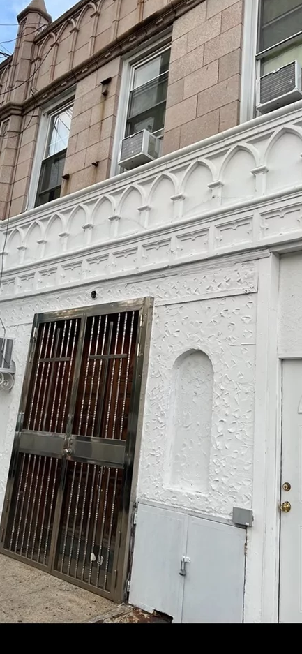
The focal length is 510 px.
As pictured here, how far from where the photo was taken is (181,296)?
5.17 metres

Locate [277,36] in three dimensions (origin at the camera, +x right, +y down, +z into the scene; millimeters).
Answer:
(1337, -3071, 5233)

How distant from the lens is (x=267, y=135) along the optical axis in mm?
4707

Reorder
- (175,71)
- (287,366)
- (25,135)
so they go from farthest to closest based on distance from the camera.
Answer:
(25,135), (175,71), (287,366)

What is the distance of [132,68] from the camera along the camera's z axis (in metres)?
7.07

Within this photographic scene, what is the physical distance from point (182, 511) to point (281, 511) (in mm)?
964

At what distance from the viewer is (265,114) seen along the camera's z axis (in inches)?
186

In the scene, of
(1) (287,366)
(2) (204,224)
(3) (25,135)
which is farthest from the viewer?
(3) (25,135)

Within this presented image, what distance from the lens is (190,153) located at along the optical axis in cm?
542

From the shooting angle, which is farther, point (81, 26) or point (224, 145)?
point (81, 26)

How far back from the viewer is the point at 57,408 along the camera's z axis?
6.42m

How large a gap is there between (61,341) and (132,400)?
1668mm

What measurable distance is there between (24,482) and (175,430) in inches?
103

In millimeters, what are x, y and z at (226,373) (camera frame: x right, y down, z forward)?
(675, 410, 4604)

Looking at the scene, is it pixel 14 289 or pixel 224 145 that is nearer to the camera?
pixel 224 145

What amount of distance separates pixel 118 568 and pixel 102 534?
1.34 feet

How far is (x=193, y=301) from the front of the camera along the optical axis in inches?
198

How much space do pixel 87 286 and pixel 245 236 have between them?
7.81 feet

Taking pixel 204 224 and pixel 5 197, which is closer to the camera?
pixel 204 224

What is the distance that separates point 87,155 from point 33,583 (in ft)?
17.4

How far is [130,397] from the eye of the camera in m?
5.45

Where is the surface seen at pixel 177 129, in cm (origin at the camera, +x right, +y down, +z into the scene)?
(30, -226, 574)

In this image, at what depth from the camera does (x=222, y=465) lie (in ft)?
14.6
